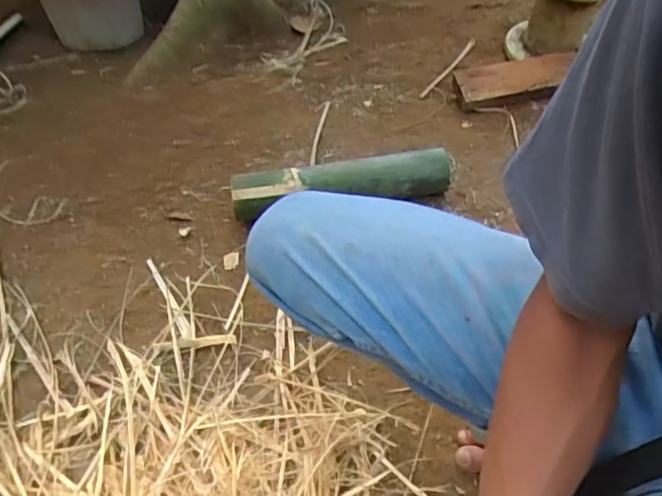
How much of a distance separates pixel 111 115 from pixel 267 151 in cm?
40.5

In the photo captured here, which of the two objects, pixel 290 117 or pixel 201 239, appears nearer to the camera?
pixel 201 239

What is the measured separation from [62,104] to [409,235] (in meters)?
1.06

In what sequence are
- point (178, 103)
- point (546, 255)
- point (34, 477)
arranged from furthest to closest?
point (178, 103), point (34, 477), point (546, 255)

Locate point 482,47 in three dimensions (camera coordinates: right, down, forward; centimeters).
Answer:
(36.6, -48.6, 124.5)

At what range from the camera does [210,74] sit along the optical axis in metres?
1.32

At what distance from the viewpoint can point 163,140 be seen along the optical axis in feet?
3.64

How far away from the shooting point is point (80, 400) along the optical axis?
2.325 ft

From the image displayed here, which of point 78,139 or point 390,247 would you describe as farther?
point 78,139

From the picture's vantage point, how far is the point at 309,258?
0.47 m

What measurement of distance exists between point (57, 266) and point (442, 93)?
0.86 meters

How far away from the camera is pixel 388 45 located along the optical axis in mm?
1360

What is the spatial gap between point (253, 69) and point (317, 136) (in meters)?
0.40

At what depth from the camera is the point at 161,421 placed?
0.66 metres

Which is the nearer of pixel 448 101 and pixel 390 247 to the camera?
pixel 390 247

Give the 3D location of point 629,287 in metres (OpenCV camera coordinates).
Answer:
(0.169, 0.022, 0.287)

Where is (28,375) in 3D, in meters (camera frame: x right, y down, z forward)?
(-0.418, 0.176, 0.747)

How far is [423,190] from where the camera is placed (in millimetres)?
924

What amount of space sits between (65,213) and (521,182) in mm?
867

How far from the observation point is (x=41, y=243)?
3.014 ft

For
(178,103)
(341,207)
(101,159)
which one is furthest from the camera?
(178,103)

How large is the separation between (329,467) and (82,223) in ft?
2.07

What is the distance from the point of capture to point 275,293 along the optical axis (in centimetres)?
50.0
